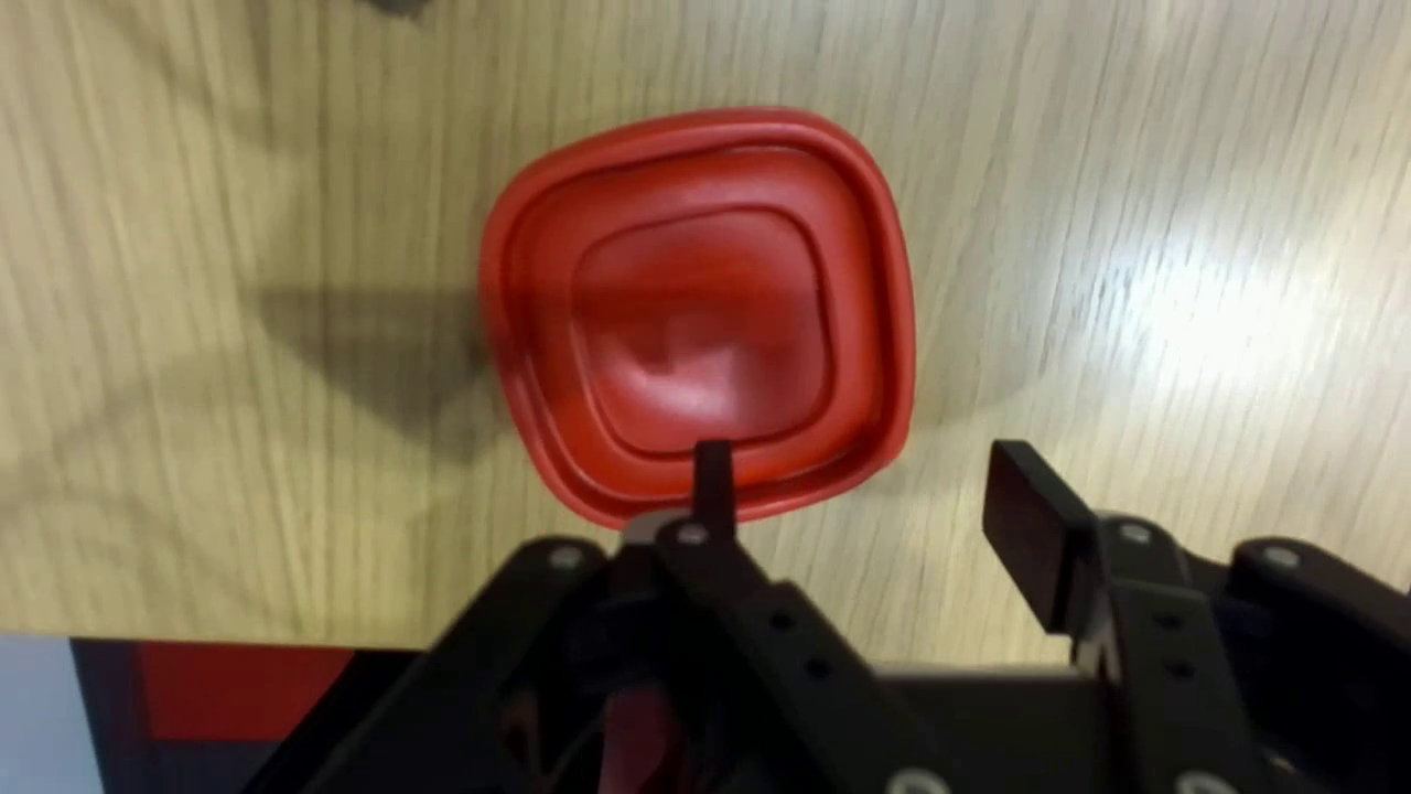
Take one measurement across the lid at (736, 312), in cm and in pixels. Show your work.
Real size ≈ 11.0 cm
Edge pixels: (495, 360), (911, 279)
Size in pixels = √((911 - 495)² + (360 - 279)²) = 424 px
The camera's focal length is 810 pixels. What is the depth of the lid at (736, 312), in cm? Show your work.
Distance from the camera = focal length × real size / size in pixels = 810 × 11.0 / 424 = 21.0 cm
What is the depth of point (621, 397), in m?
0.22
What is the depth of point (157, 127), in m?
0.20
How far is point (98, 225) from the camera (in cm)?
20.9
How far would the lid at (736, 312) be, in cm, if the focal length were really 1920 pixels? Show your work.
Distance from the camera = focal length × real size / size in pixels = 1920 × 11.0 / 424 = 49.8 cm
